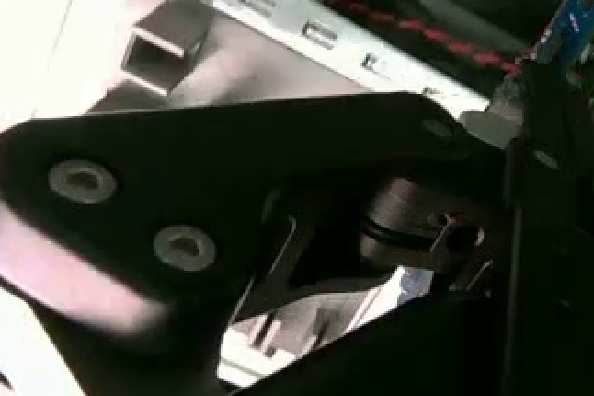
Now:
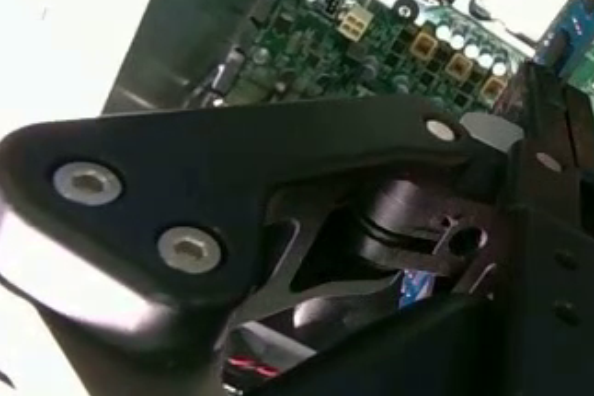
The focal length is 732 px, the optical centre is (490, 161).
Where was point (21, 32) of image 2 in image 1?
out of view
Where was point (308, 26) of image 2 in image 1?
out of view
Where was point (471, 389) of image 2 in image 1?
on the gripper
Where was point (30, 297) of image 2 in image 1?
on the gripper
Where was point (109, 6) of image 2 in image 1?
out of view
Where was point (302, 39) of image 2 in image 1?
out of view
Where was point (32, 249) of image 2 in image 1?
on the gripper
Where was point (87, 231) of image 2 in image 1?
on the gripper
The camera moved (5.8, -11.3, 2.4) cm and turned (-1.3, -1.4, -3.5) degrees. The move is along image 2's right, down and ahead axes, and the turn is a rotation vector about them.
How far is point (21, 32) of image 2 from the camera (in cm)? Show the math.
Same point in image 1: out of view, so can't triangulate
Depth by eye: about 17.8 cm
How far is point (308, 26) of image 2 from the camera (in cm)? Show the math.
Same point in image 1: out of view, so can't triangulate
Depth by eye: about 32.4 cm
